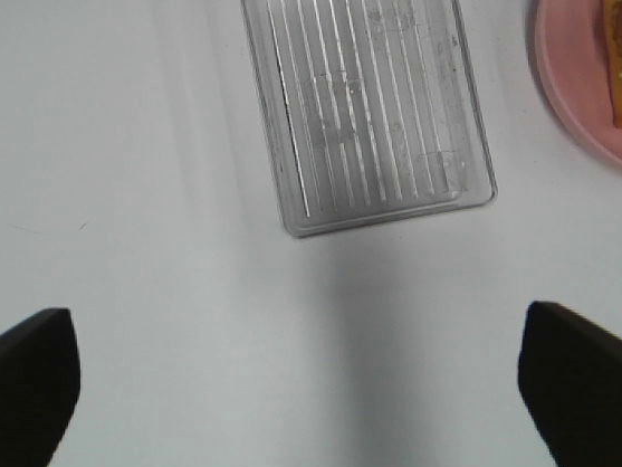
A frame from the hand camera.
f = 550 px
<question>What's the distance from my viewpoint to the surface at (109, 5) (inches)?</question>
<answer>14.9 in.</answer>
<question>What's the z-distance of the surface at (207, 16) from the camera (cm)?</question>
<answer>38.1 cm.</answer>
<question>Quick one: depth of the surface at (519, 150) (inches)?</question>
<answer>15.2 in.</answer>
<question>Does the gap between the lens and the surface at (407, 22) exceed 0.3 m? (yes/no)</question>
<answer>Yes.</answer>
